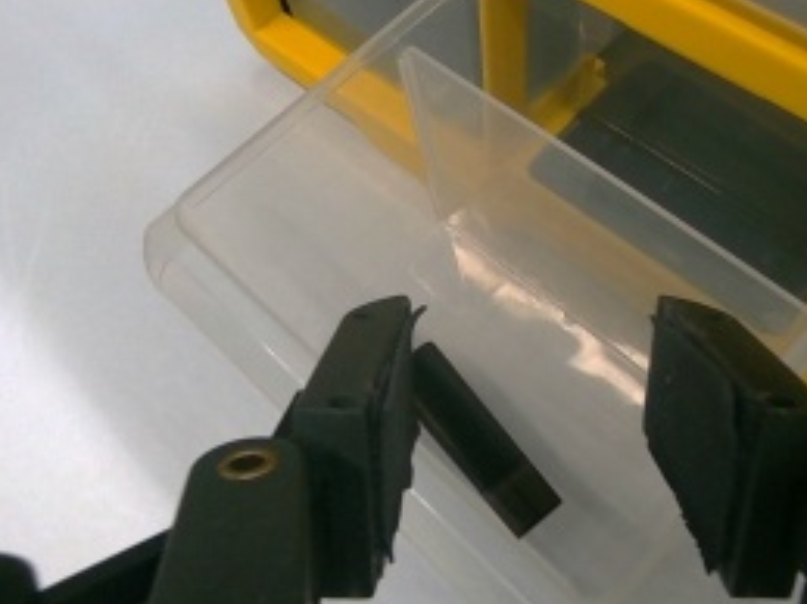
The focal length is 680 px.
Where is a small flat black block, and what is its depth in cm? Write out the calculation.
Position in the image: (490, 443)
Endpoints: (452, 457), (496, 422)
Apparent span = √((496 − 452)² + (457 − 422)²) = 56 px
Real span ≈ 1.7 cm
Depth = focal length × real span / apparent span = 680 × 1.7 / 56 = 20.6 cm
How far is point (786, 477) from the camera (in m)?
0.074
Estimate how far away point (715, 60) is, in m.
0.138
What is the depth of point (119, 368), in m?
0.239
